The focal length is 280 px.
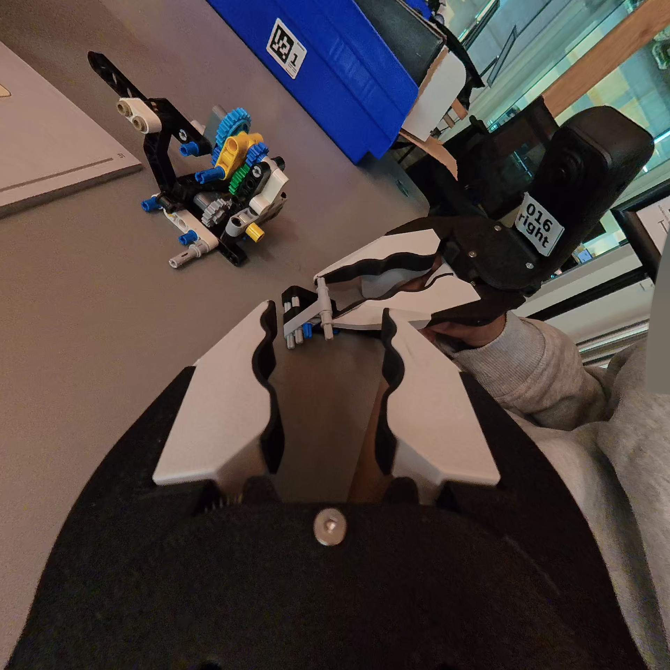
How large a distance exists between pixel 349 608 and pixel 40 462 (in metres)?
0.109

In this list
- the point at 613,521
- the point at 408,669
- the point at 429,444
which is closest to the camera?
the point at 408,669

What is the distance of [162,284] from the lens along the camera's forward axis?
5.57 inches

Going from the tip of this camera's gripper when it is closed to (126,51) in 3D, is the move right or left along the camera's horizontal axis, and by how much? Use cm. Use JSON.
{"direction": "left", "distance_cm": 14.5}

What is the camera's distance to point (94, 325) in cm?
11.6

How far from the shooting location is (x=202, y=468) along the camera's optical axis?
0.063 meters

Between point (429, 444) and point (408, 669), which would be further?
point (429, 444)

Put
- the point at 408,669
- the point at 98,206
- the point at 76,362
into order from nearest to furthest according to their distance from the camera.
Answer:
the point at 408,669
the point at 76,362
the point at 98,206

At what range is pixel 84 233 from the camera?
0.128 meters

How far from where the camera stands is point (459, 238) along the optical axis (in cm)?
21.1

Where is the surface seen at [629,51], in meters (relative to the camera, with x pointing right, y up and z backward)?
(1.785, 1.718, -1.703)

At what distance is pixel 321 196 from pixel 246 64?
0.173 m

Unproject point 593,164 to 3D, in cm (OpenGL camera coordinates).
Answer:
(13.3, 8.8, -14.5)

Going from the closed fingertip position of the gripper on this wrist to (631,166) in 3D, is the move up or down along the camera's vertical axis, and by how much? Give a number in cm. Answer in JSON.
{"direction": "up", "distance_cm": 7.0}

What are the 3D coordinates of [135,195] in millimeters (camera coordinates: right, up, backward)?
(-109, 76, -153)

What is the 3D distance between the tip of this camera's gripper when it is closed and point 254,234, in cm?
6.1

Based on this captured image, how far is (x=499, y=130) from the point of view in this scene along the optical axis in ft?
6.010

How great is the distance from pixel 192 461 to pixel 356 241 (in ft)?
0.851

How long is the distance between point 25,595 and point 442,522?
116mm

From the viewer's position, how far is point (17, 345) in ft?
0.324

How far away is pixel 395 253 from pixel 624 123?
0.128 metres

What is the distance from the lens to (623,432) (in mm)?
173

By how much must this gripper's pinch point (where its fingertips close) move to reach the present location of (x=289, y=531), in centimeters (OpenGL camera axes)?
(-0.8, -4.9, 10.3)

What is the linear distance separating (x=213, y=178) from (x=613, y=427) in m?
0.282

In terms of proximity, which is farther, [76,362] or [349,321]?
[349,321]

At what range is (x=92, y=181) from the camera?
0.139 metres

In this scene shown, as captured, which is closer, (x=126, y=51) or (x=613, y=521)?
(x=613, y=521)
